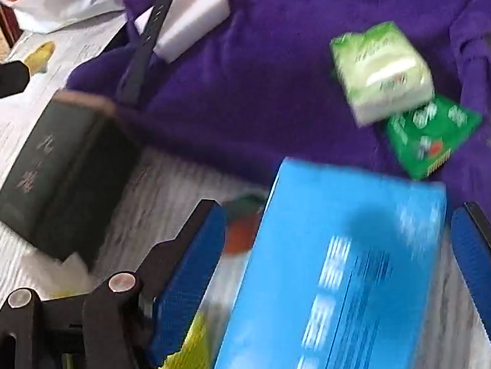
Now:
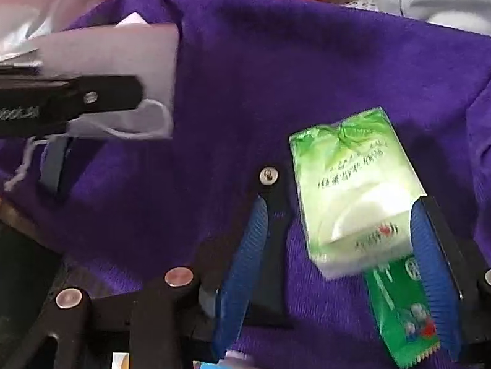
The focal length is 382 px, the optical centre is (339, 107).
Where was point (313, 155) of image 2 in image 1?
[348, 47]
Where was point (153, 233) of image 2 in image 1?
[225, 122]
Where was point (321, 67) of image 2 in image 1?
[344, 8]
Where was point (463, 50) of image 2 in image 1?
out of view
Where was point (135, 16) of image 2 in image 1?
out of view
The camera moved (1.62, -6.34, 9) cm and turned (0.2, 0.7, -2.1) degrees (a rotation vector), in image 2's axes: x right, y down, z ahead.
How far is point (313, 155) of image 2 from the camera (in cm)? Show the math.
Same point in image 1: (348, 47)
Lens distortion: small
Corrected for the turn = (348, 47) rotated by (-0.2, -0.7, 2.1) degrees = (345, 49)
Parallax in y = 49 - 155 = -106 px
Pixels from centre = 49 - 107 = -58 px
Depth = (focal length × move down - pixels from centre × move ahead) / parallax = (382 × (-6.34) - (-58) × 9) / (-106) = (-2421.88 - (-522)) / (-106) = -1899.88 / (-106) = 17.9 cm
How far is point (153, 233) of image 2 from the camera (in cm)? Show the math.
Same point in image 1: (225, 122)
Lens distortion: too large to triangulate
Depth by eye ≈ 19.4 cm
